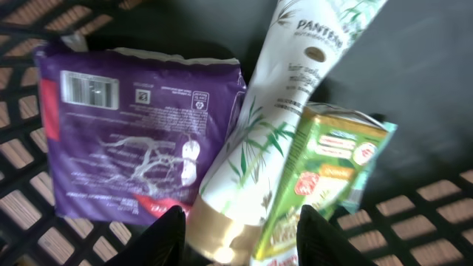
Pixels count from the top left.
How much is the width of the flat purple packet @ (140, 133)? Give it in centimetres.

11.5 cm.

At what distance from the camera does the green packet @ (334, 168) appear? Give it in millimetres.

149 mm.

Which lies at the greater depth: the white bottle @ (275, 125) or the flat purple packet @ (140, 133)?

The flat purple packet.

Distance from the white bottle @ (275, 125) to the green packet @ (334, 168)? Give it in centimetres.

5.3 cm.

